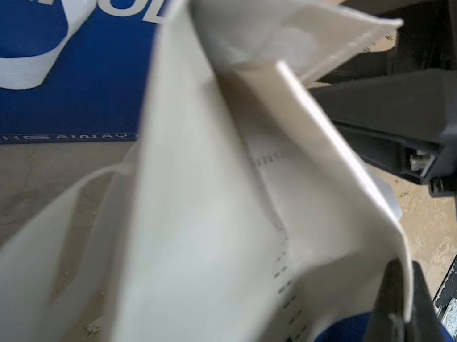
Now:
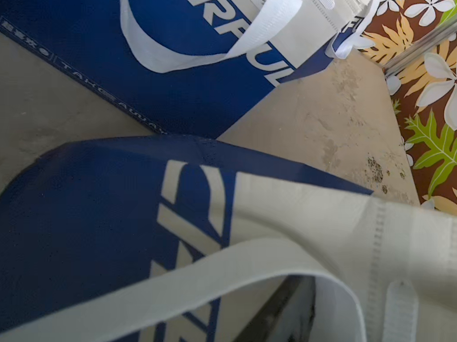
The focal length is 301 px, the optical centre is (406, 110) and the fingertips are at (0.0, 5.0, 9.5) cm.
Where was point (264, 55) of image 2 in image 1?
out of view
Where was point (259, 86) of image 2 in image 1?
[145, 33]
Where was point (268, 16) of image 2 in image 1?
out of view
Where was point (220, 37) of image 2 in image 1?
[55, 7]
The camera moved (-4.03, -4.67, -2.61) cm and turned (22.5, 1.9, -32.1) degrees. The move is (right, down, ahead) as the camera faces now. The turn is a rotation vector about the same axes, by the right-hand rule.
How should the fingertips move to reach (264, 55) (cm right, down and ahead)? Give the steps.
In image 1: out of view, so can't triangulate
Depth ≈ 27.6 cm
Right of the camera ≈ -13.0 cm
Down from the camera ≈ -4.7 cm
From the fingertips = (right, down, depth) - fingertips = (-13.0, -4.7, 27.6) - (0.0, 5.0, 9.5) = (-13.0, -9.7, 18.1) cm
Would the fingertips close on that exact spot? no
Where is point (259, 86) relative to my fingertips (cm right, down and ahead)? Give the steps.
In image 1: (145, 33)
Lens distortion: small
Without the rotation = (145, 33) rotated by (-22.5, -1.9, 32.1) degrees = (200, 27)
Shift in x = 200 - 259 = -59 px
Pixels from centre = 200 - 406 = -206 px
Depth = (focal length × move right - pixels from centre × move ahead) / shift = (301 × (-4.03) - (-206) × (-2.61)) / (-59) = (-1213.03 - 537.66) / (-59) = -1750.69 / (-59) = 29.7 cm
Right of the camera ≈ -14.4 cm
Down from the camera ≈ -2.2 cm
From the fingertips = (right, down, depth) - fingertips = (-14.4, -2.2, 29.7) - (0.0, 5.0, 9.5) = (-14.4, -7.2, 20.2) cm
Would the fingertips close on that exact spot? no
